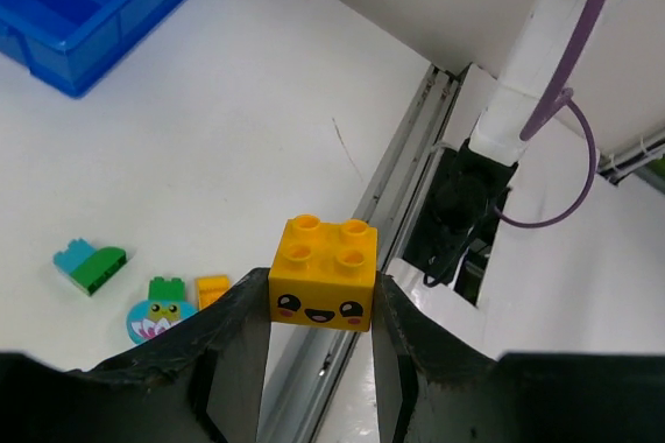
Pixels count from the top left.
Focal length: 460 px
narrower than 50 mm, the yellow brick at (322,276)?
Yep
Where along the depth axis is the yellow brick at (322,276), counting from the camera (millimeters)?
137 mm
